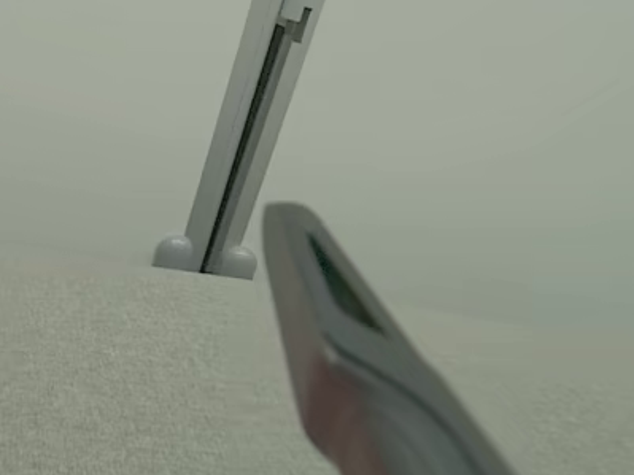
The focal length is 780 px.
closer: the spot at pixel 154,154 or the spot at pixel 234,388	spot at pixel 234,388
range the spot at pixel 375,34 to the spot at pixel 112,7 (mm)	260
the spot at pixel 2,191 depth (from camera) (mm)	727
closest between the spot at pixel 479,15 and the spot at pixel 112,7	spot at pixel 112,7
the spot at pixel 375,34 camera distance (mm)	785
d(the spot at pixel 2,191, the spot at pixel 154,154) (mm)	157
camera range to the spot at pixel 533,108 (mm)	879
